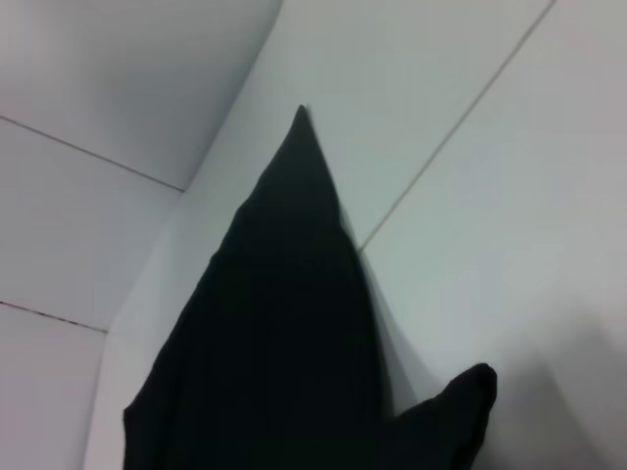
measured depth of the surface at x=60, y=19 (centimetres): 86.7
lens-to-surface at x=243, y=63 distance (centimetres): 93.5
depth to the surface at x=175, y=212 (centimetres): 107.8
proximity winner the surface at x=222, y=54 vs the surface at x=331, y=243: surface at x=331, y=243
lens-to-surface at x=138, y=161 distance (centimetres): 102.8
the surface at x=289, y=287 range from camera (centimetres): 52.1
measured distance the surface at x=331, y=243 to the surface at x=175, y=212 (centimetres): 65.8
